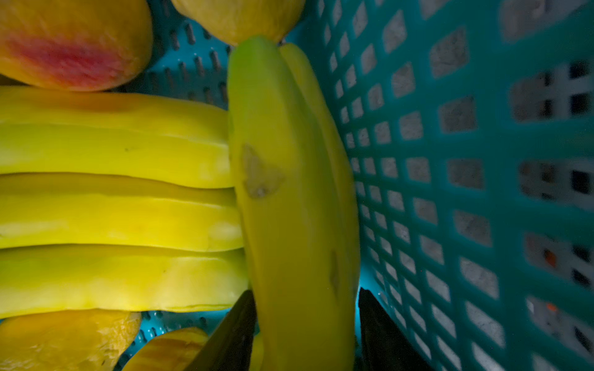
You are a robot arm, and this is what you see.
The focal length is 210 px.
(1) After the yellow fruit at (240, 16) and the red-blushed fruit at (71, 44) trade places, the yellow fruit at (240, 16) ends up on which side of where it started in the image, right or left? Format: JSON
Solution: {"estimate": "left"}
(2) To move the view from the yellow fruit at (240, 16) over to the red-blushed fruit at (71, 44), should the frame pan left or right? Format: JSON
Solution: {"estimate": "left"}
